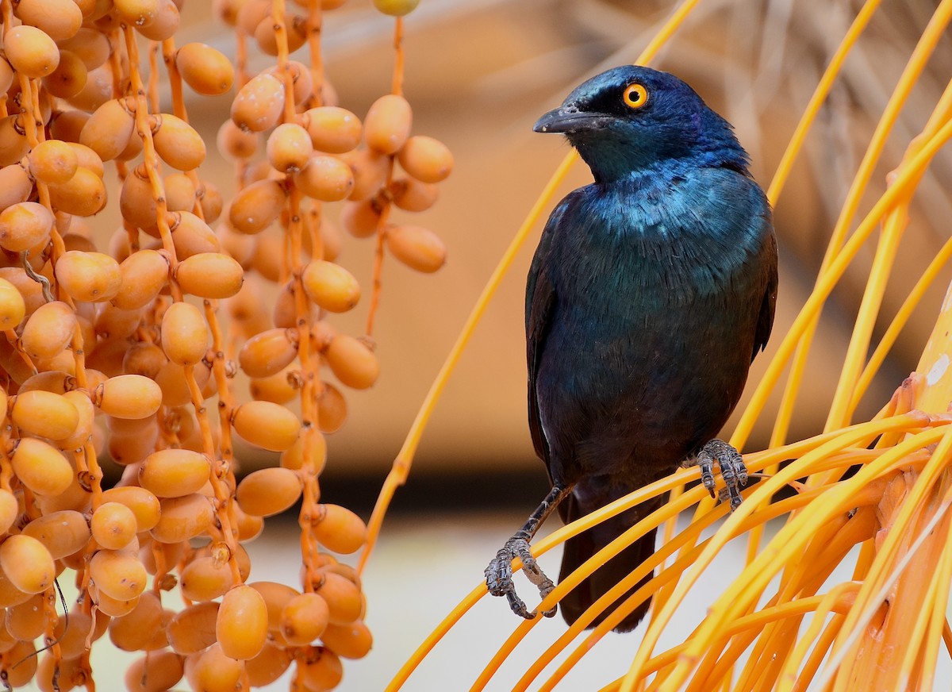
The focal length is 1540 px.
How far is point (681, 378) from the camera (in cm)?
48.2
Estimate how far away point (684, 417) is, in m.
0.491
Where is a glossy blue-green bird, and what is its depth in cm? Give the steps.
Pixel: (638, 317)
Opposite edges: (589, 625), (676, 77)
Span in the image = √((676 − 589)² + (625 − 77)²) = 555 px
Physical span ≈ 17.5 cm
Depth = focal length × physical span ÷ span in the image = 1540 × 17.5 ÷ 555 = 48.6 cm
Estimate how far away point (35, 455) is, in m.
0.330
